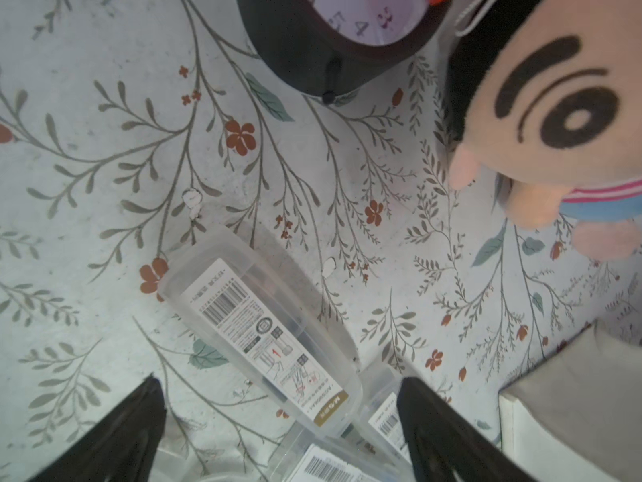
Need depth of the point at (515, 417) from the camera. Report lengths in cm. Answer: 26.3
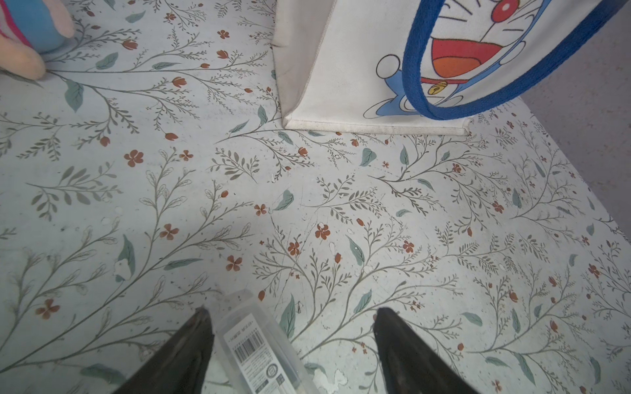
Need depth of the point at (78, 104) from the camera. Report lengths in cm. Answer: 22.0
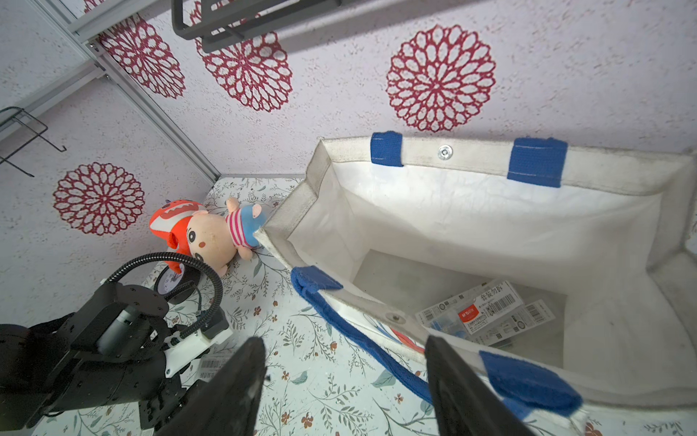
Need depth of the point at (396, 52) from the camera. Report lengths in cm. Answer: 39.0
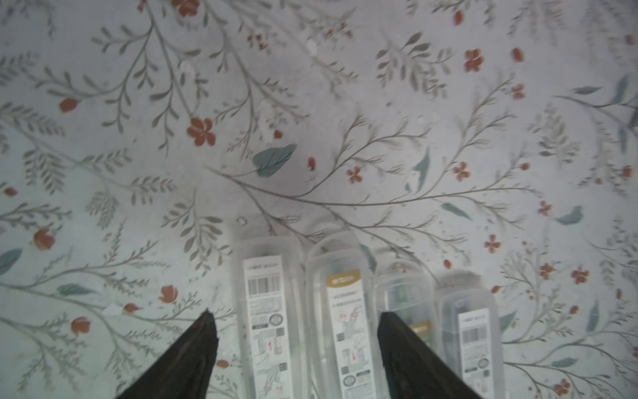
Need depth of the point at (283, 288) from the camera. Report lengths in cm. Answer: 14.5
